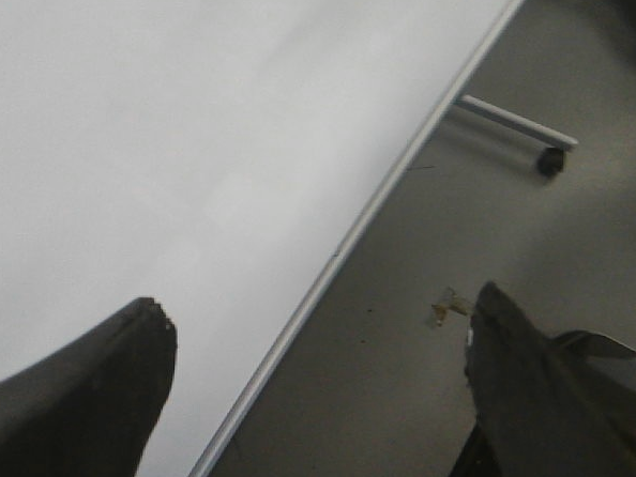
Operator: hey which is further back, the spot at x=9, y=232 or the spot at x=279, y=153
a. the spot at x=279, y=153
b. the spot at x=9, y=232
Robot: a
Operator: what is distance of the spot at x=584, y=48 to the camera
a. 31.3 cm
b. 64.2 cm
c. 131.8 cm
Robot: c
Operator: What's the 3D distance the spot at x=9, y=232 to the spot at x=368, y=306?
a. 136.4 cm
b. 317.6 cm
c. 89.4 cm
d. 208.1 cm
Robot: c
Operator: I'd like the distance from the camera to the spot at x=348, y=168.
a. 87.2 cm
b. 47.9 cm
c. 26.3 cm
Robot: b
